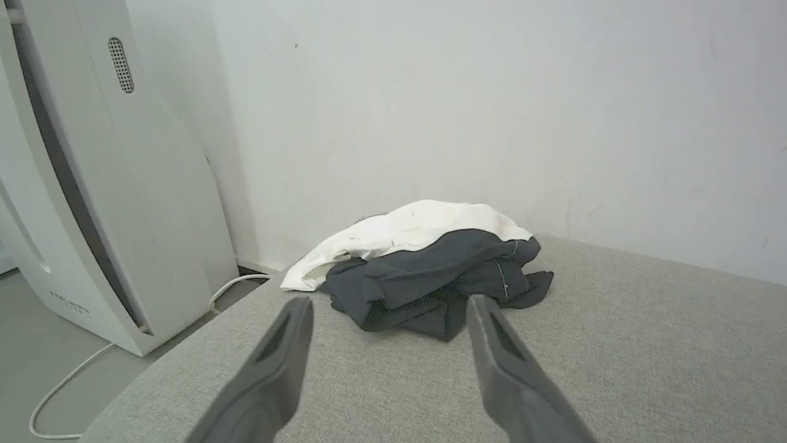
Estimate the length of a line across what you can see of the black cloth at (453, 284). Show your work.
True size ≈ 15.3 cm
Endpoints: (347, 314), (523, 265)
Size in the image = √((523 − 347)² + (314 − 265)²) = 183 px
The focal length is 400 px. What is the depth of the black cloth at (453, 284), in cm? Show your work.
Distance = focal length × true size ÷ size in the image = 400 × 15.3 ÷ 183 = 33.4 cm
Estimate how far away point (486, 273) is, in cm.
32.6
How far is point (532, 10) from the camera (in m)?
0.542
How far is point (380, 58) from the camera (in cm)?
67.1
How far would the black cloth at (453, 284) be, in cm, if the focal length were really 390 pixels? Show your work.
Distance = focal length × true size ÷ size in the image = 390 × 15.3 ÷ 183 = 32.6 cm
